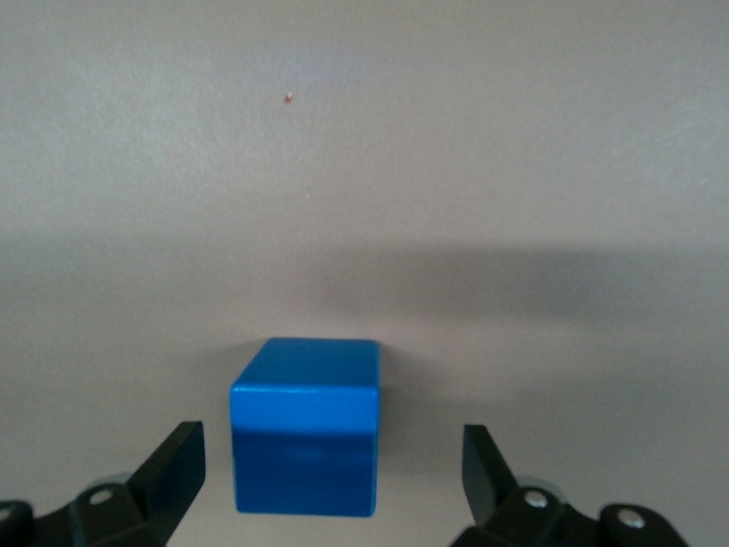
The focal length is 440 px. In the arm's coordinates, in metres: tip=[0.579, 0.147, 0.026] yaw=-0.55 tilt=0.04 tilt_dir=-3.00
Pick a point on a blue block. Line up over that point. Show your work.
Blue block: pixel (304, 399)
Where the gripper would land: (338, 435)
Gap right in the picture ≈ -0.008 m
Gap up in the picture ≈ 0.023 m
Picture right, in the arm's axes = (cos(yaw), sin(yaw)) = (cos(-0.55), sin(-0.55)) = (0.853, -0.523)
Picture up, in the arm's axes = (-sin(yaw), cos(yaw)) = (0.523, 0.853)
Move = gap right * picture right + gap up * picture up = -0.008 * (0.853, -0.523) + 0.023 * (0.523, 0.853) = (0.005, 0.024) m
New position = tip + move = (0.579, 0.147) + (0.005, 0.024) = (0.584, 0.171) m
Distance to move = sqrt(0.005^2 + 0.024^2) = 0.025 m
Lined up before the move (within 0.02 m)? 0.025 >= 0.02, so no
